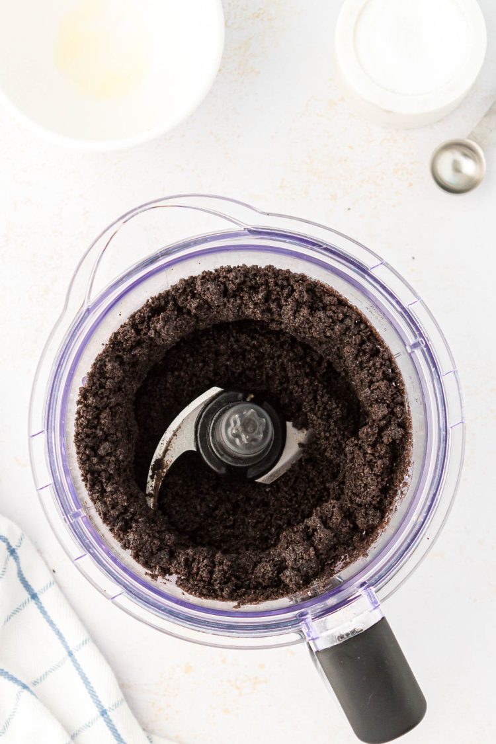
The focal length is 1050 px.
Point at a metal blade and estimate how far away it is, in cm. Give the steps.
Position in the image: (174, 444)
Edge pixels: (147, 502), (210, 387)
Size in the image = √((210 − 147)² + (502 − 387)²) = 131 px
Physical size ≈ 6.5 cm
Depth = focal length × physical size / size in the image = 1050 × 6.5 / 131 = 52.1 cm
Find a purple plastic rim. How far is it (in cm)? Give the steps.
Position in the image: (61, 434)
Edge pixels: (183, 243), (272, 630)
Size in the image = √((272 − 183)² + (630 − 243)²) = 397 px
Physical size ≈ 18.8 cm
Depth = focal length × physical size / size in the image = 1050 × 18.8 / 397 = 49.7 cm
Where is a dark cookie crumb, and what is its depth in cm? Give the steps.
Position in the image: (306, 391)
Edge pixels: (235, 269), (258, 600)
Size in the image = √((258 − 235)² + (600 − 269)²) = 332 px
Physical size ≈ 15.5 cm
Depth = focal length × physical size / size in the image = 1050 × 15.5 / 332 = 49.0 cm
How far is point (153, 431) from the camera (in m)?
0.52
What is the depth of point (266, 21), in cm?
54.8
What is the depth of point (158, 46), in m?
0.54
